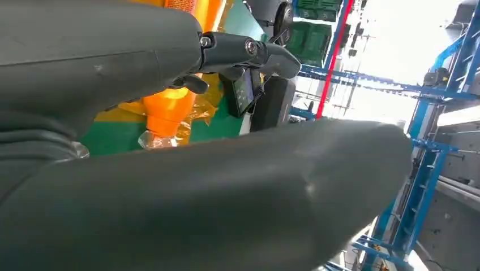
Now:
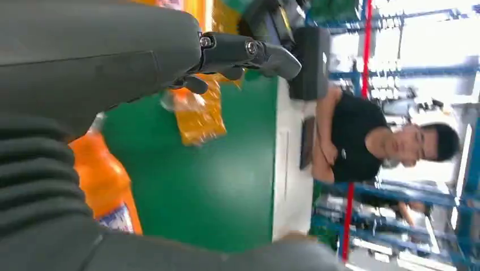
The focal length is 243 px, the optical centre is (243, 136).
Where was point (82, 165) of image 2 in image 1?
hidden
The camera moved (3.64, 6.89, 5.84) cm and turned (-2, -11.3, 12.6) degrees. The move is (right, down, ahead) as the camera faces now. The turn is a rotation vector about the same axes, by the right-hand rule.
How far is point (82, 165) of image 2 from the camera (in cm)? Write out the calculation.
Same point in image 1: hidden, so can't triangulate
Depth ≈ 21.0 cm
